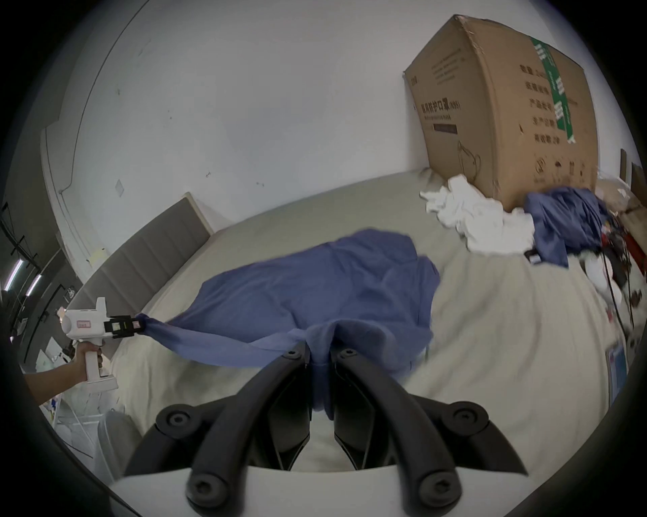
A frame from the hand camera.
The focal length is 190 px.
What distance is the spot at column 273, row 121 from the camera at (millimetres)? Tell me briefly.
=> Looking through the camera, the spot at column 273, row 121 is about 806 millimetres away.
What distance is the spot at column 298, row 242 from the camera at (millimetres)? Tell me briefly.
=> Looking through the camera, the spot at column 298, row 242 is about 605 millimetres away.
What distance is the spot at column 279, row 163 from the camera at (millimetres)? Tell me briefly.
=> Looking through the camera, the spot at column 279, row 163 is about 955 millimetres away.
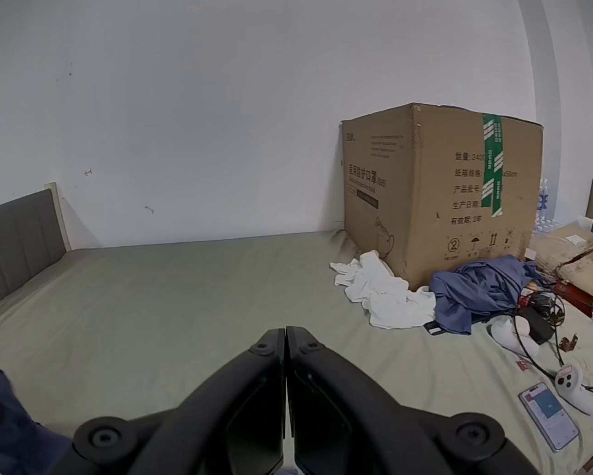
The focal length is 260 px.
What distance is the spot at column 466, row 86 from the camera at (millimetres)? Tell me briefly.
=> Looking through the camera, the spot at column 466, row 86 is about 1026 millimetres away.
What distance is the spot at column 156, row 335 from the camera at (millimetres)? Tell me briefly.
=> Looking through the camera, the spot at column 156, row 335 is about 548 millimetres away.
What distance is the spot at column 133, row 274 from the camera at (millimetres)? Tell me briefly.
=> Looking through the camera, the spot at column 133, row 274 is about 841 millimetres away.
